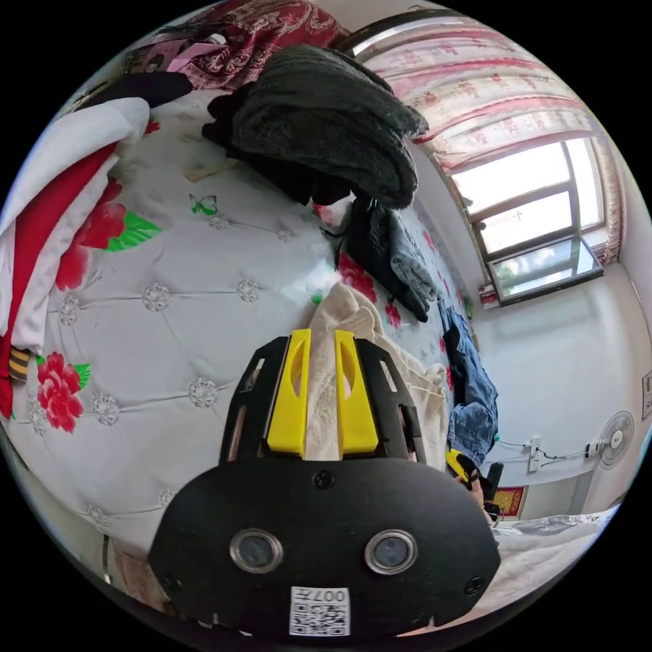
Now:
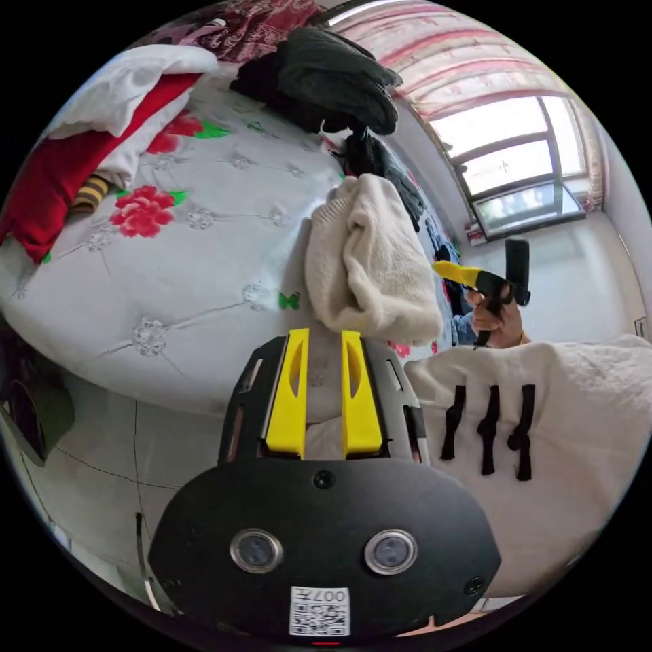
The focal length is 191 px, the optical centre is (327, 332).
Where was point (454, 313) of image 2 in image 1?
[456, 403]
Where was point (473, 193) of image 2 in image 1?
[489, 251]
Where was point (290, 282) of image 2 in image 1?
hidden
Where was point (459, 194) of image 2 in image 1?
[475, 254]
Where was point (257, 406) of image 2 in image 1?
on the gripper
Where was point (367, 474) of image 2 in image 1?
on the gripper
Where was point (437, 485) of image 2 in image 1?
on the gripper
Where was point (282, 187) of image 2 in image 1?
[216, 329]
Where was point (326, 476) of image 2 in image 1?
on the gripper
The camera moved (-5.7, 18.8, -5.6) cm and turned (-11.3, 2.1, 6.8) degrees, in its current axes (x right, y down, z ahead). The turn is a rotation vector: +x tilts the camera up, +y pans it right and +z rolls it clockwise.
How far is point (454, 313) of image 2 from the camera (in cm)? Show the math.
Match in image 1: (456, 403)
Lens distortion: too large to triangulate
Depth by eye ≈ 84.0 cm
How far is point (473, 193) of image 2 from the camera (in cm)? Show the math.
Match in image 1: (489, 251)
Lens distortion: too large to triangulate
Depth by eye ≈ 126.5 cm
